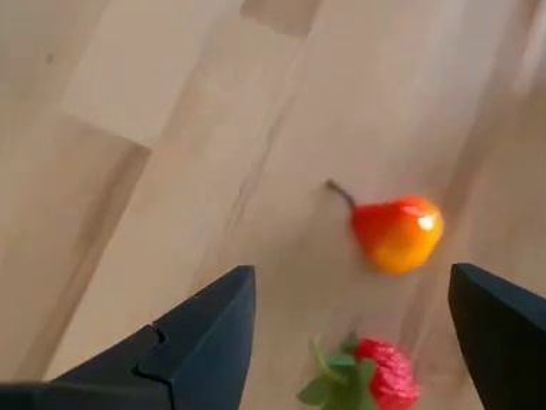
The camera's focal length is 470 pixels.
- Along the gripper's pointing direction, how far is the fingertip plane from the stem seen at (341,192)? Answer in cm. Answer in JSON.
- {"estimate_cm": 9.1}
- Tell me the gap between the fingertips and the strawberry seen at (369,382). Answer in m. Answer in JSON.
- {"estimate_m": 0.072}
